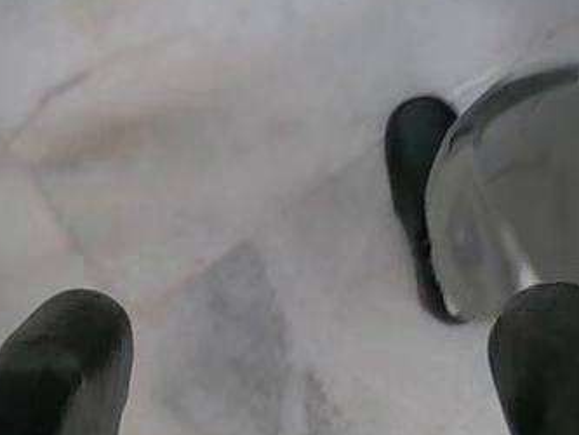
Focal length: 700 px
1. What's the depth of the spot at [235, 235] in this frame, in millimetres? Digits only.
619
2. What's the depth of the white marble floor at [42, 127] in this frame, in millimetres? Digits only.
615
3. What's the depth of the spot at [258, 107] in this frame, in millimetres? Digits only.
605
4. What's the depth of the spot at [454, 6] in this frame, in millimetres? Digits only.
590
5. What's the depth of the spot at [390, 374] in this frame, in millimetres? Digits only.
634
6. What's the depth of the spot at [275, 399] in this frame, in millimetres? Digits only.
638
